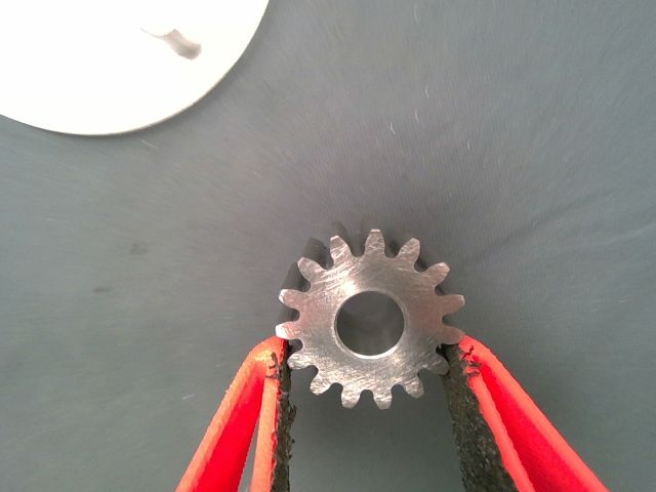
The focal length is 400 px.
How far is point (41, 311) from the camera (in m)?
0.15
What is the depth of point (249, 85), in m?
0.13
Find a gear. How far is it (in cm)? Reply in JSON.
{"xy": [372, 272], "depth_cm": 8.3}
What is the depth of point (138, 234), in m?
0.14
